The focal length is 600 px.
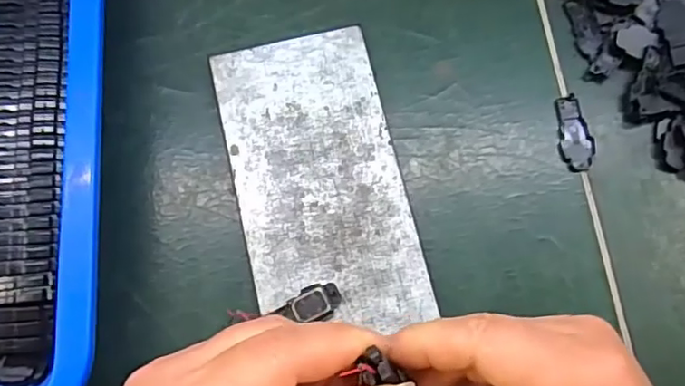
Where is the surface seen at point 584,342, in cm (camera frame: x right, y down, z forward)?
(7.9, 4.9, 19.5)

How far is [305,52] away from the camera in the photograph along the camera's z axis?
305 mm

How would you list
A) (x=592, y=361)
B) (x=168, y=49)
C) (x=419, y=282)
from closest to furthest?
1. (x=592, y=361)
2. (x=419, y=282)
3. (x=168, y=49)

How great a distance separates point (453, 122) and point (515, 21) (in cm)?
6.8

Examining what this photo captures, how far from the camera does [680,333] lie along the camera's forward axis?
27.7 cm

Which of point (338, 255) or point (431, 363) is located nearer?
point (431, 363)

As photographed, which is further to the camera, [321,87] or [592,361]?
[321,87]

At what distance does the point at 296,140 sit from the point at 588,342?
0.526 ft

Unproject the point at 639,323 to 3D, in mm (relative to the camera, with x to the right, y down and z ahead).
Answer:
(137, 60, 277)

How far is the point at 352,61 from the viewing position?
0.304 meters

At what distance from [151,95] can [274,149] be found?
0.071m

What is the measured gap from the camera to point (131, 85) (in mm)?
306

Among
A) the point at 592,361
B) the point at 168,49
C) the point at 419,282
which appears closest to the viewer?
the point at 592,361

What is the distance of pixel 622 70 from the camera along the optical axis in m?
0.305

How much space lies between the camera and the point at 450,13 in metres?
0.318

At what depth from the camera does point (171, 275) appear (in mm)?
282

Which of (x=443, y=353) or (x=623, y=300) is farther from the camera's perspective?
(x=623, y=300)

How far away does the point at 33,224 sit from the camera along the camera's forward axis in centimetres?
27.1

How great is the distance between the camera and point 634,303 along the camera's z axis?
0.279 meters

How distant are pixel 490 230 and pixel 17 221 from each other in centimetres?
21.8

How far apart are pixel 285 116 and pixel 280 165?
25mm

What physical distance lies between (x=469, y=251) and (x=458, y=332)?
9.1cm

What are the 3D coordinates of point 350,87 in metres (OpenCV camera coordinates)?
(0.004, -0.053, 0.301)
